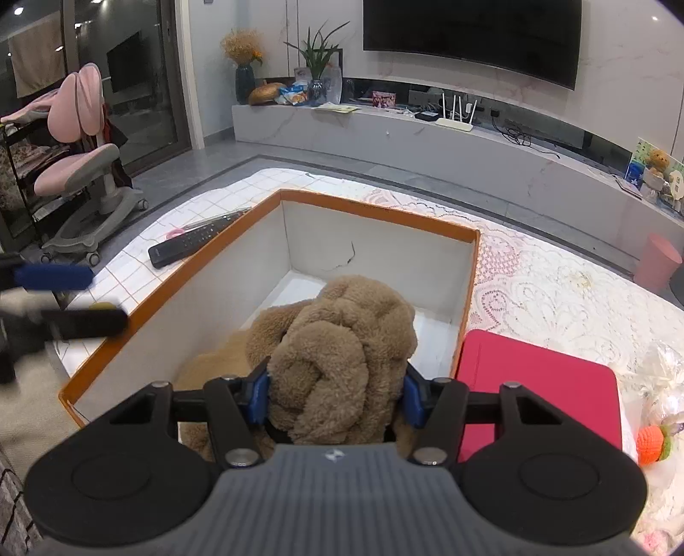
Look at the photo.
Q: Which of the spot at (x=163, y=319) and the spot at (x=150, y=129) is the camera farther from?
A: the spot at (x=150, y=129)
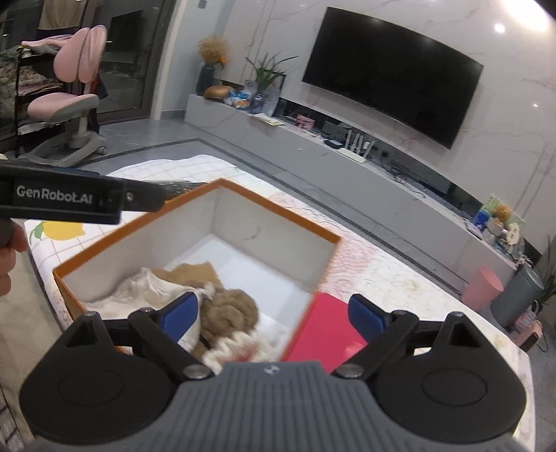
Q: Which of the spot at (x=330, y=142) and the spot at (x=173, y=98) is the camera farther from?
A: the spot at (x=173, y=98)
